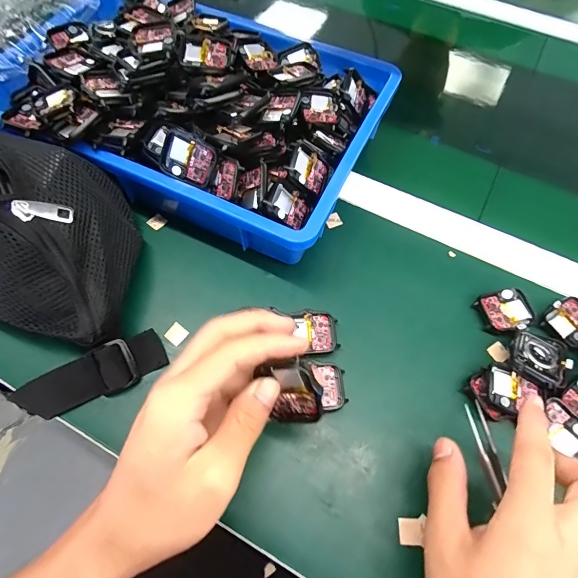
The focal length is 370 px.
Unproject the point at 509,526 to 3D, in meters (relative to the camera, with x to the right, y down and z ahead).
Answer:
(0.117, 0.126, 0.197)

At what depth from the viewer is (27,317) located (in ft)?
0.92

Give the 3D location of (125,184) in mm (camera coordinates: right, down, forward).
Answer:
(-149, -96, 339)

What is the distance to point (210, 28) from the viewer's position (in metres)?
0.39

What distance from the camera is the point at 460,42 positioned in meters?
1.07

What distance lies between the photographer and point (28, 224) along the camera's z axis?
26.1cm

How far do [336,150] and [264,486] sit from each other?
27.9 centimetres

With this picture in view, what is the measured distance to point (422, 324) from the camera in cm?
33.5

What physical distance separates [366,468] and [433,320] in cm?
14.1

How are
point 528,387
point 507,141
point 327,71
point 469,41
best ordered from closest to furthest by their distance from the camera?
point 528,387, point 327,71, point 469,41, point 507,141

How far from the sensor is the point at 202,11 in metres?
0.42

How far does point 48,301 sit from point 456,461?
12.16 inches

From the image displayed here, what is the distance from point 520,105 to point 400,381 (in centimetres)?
248.2

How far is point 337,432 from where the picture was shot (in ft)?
0.94

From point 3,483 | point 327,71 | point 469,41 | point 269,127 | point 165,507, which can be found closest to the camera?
point 165,507

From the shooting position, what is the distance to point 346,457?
276mm

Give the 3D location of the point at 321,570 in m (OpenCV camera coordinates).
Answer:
(0.021, 0.183, 0.241)

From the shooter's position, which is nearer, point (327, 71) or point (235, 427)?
point (235, 427)

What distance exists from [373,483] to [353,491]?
0.051ft

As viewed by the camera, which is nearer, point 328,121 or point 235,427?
point 235,427

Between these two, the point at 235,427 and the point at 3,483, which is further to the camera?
the point at 3,483

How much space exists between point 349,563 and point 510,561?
0.10 m

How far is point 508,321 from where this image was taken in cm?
31.9
